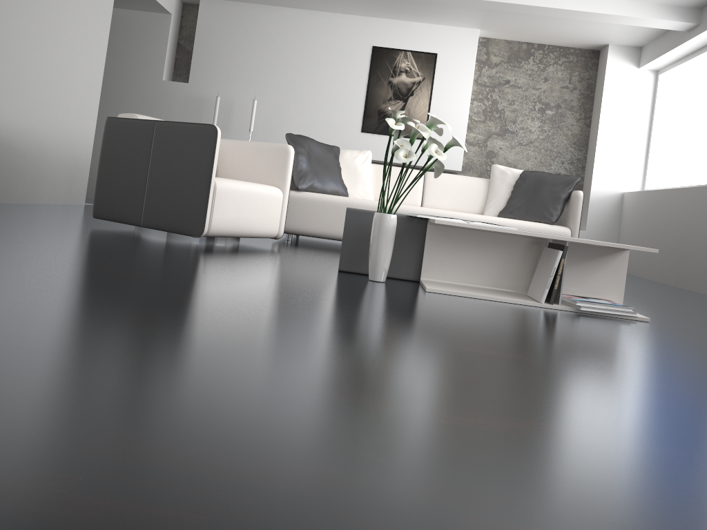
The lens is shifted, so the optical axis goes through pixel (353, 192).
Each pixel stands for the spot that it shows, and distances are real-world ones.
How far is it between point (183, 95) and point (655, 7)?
5005 millimetres

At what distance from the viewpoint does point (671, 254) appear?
5436 mm

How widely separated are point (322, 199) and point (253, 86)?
3007 mm

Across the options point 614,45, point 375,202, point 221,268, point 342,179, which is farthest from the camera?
point 614,45

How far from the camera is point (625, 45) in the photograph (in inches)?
267

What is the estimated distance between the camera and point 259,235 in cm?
366

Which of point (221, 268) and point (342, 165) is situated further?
point (342, 165)

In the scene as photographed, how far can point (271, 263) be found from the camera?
2.93 m

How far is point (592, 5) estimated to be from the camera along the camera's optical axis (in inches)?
218

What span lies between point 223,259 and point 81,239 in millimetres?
679

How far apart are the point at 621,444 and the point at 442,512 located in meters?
0.46

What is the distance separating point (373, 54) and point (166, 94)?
8.06ft

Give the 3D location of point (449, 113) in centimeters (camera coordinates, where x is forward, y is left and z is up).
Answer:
(690, -108, 89)

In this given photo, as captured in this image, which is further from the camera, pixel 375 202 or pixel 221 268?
pixel 375 202

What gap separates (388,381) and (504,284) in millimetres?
1854

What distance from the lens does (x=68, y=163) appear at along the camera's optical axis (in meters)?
5.29

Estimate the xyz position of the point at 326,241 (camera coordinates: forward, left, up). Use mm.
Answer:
(5013, 225, -411)

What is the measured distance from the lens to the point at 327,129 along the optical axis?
6977 millimetres

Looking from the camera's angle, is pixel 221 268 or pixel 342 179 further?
pixel 342 179

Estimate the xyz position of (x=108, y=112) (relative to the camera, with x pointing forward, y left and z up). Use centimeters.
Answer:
(713, 287, 93)

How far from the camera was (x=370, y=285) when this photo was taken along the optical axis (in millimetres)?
2598

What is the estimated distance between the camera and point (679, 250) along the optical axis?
5291mm

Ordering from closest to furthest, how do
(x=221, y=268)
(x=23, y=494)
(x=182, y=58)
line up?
(x=23, y=494) → (x=221, y=268) → (x=182, y=58)
